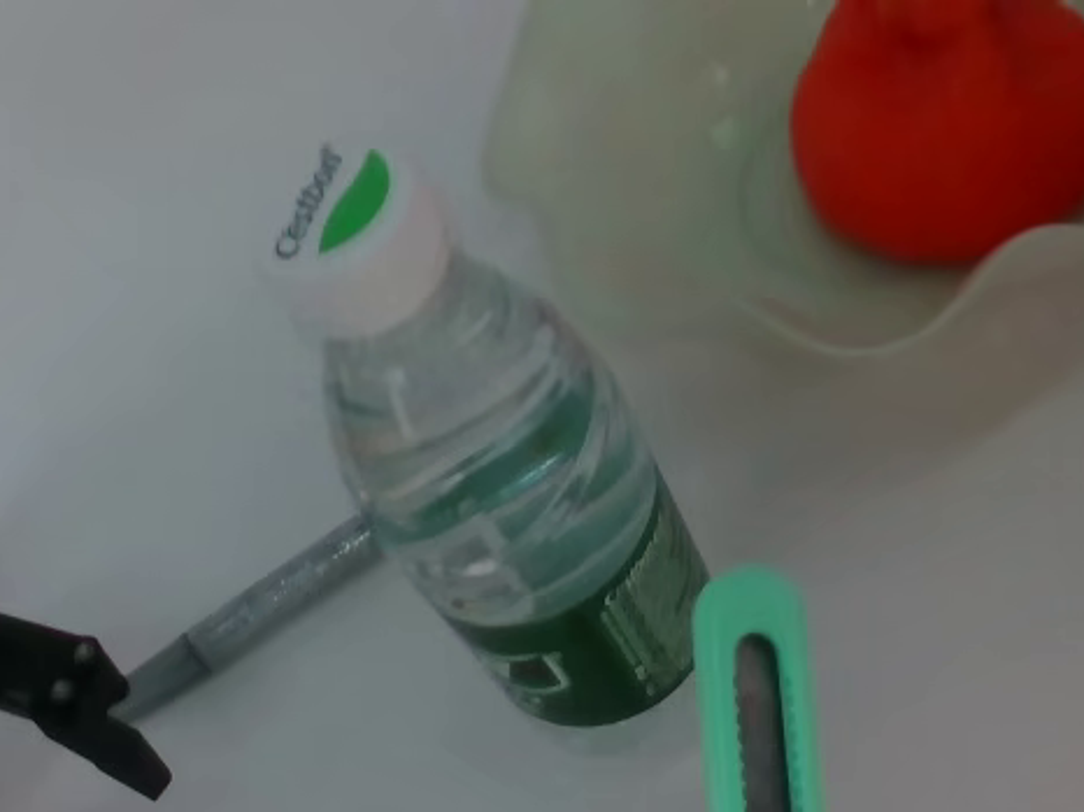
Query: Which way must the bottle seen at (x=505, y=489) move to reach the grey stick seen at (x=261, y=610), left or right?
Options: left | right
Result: left
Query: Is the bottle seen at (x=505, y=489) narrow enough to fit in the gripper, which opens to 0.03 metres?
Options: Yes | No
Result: No
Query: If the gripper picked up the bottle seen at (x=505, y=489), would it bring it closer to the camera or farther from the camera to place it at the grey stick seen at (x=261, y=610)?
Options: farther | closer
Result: farther
